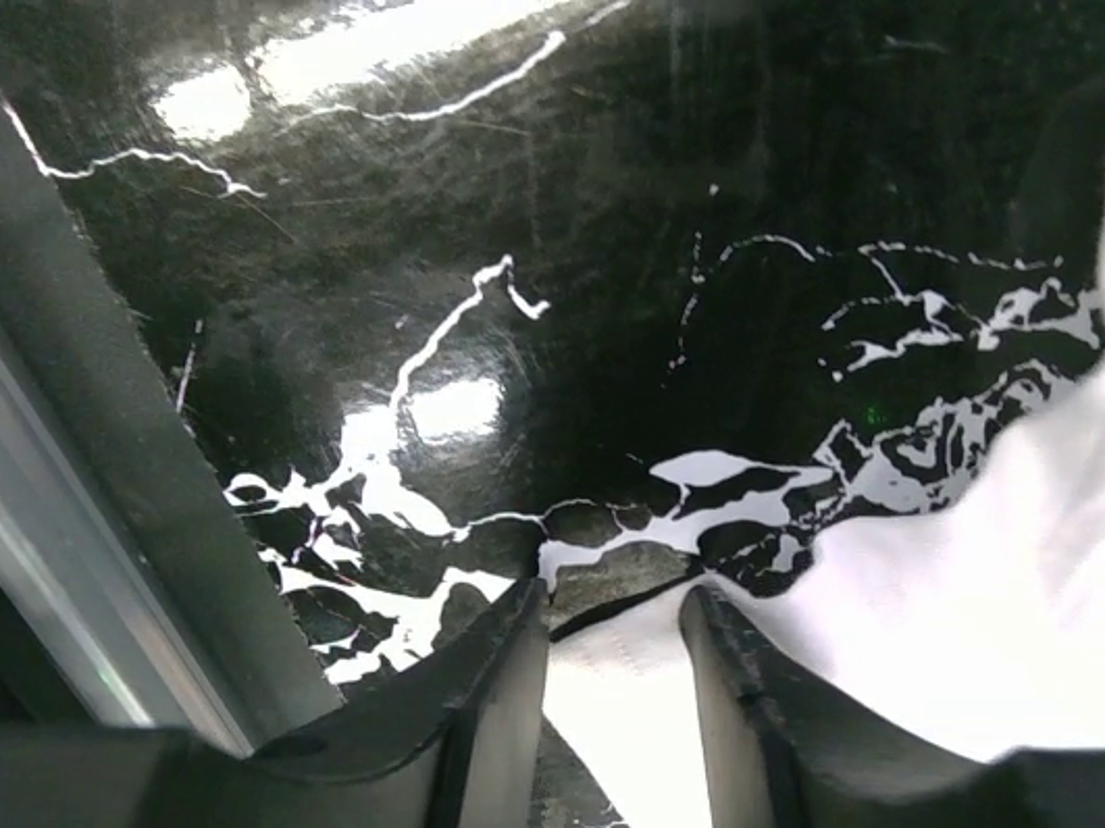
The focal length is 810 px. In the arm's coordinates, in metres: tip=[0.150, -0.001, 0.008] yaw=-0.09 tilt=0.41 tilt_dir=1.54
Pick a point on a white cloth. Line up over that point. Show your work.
White cloth: pixel (1093, 602)
Spot straight below the gripper: (617, 600)
Offset right in the picture: about 0.086 m
Offset up in the picture: about 0.005 m
Picture right, in the arm's axes = (cos(yaw), sin(yaw)) = (cos(-0.09), sin(-0.09)) = (0.996, -0.090)
Picture up, in the arm's axes = (-sin(yaw), cos(yaw)) = (0.090, 0.996)
Move = offset right * picture right + offset up * picture up = 0.086 * (0.996, -0.090) + 0.005 * (0.090, 0.996) = (0.086, -0.003) m
New position = tip + move = (0.150, -0.001) + (0.086, -0.003) = (0.236, -0.004) m
Length of the move = sqrt(0.086^2 + (-0.003)^2) = 0.086 m
Lined up before the move (within 0.02 m)? 0.086 >= 0.02, so no
